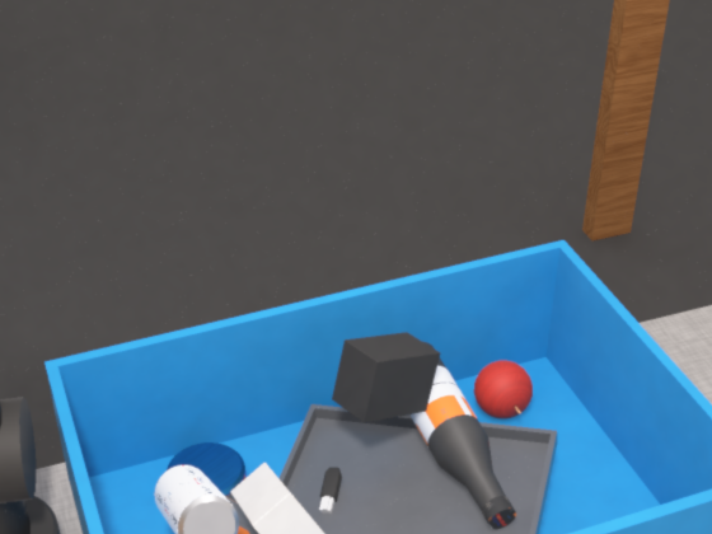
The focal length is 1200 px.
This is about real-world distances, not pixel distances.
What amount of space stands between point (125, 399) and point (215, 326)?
0.412 feet

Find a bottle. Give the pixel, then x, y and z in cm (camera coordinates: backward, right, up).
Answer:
(463, 448), at (-122.7, 10.9, -18.5)

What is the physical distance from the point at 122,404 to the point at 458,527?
0.377 metres

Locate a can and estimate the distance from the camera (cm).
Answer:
[196,511], 101.3 cm

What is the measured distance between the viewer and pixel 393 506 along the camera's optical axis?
1.244 meters

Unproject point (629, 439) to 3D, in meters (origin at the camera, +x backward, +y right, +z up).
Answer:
(-1.326, 0.301, -0.189)

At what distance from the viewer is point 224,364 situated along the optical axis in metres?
1.299

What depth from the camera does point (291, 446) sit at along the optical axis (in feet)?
4.464

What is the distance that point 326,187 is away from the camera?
2895 mm

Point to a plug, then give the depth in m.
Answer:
(329, 488), 1.254 m

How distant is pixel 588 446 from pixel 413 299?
25.9 cm

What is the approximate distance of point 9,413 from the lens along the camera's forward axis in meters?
1.121

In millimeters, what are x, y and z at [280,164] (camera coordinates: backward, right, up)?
(-2978, -188, 254)

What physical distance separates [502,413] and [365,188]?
1.570 metres

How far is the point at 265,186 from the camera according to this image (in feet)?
9.512

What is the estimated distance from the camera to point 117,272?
262.2 cm

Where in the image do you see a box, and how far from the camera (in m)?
[284,523], 1.081 m

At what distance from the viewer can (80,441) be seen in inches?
50.70
